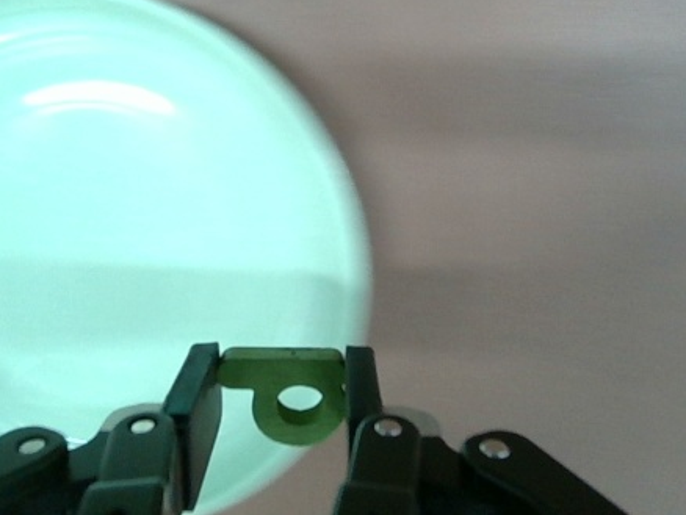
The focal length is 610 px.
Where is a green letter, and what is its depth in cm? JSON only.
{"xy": [259, 378], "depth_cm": 15.0}
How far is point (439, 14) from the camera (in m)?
0.216
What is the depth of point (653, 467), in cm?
24.9
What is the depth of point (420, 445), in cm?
11.5
